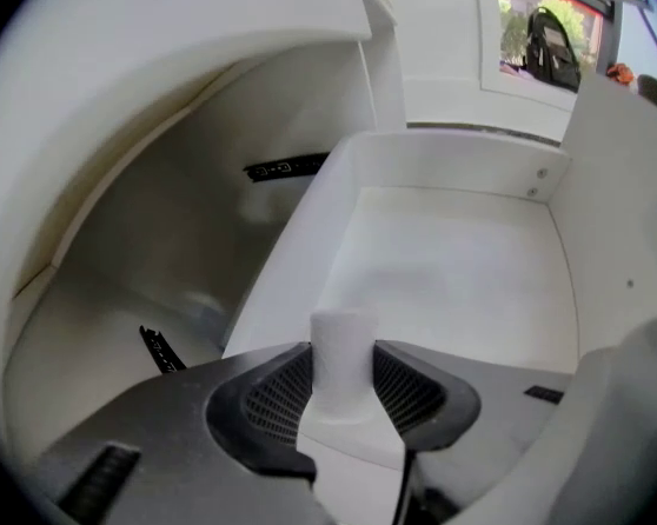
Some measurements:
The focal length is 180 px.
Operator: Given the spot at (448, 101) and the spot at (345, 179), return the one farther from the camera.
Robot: spot at (448, 101)
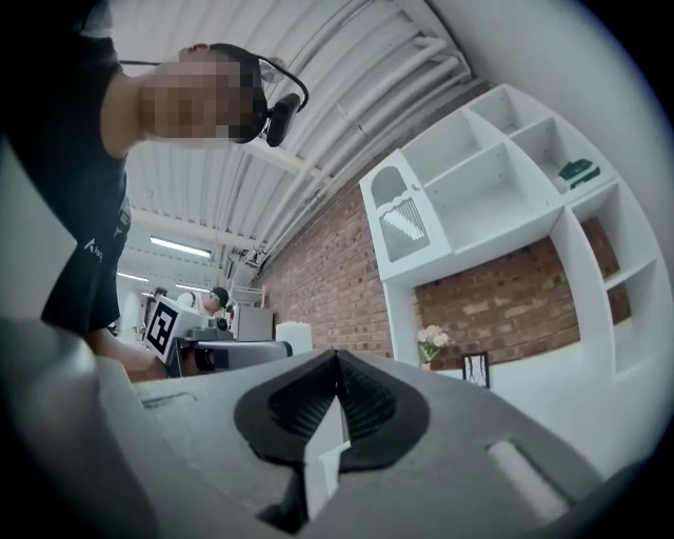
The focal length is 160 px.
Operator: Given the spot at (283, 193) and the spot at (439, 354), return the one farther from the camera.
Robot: spot at (283, 193)
